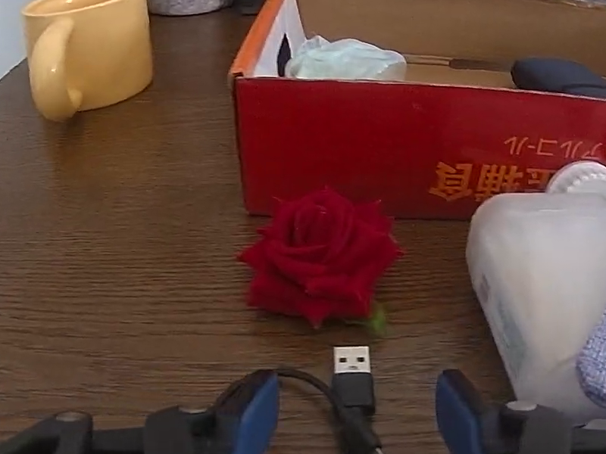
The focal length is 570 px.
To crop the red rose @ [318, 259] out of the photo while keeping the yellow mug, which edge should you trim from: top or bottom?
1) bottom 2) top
1)

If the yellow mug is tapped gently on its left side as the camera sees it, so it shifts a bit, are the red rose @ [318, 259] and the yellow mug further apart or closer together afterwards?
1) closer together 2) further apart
1)

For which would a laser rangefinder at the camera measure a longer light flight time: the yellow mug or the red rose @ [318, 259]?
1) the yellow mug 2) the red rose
1)

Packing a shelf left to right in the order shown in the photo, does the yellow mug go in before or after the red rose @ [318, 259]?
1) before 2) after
1)

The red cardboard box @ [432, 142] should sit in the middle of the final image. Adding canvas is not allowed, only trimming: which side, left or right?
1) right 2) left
2)

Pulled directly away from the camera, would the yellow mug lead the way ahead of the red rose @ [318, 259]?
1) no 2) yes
2)

